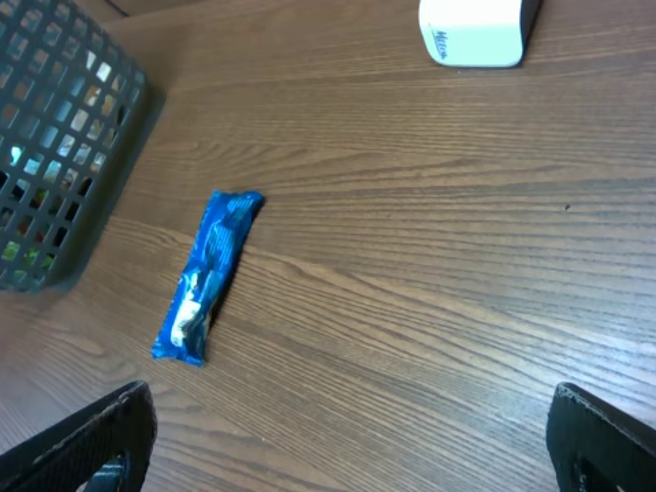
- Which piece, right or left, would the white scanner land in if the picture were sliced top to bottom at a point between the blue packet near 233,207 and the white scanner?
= right
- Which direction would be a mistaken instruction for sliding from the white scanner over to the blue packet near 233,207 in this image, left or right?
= right
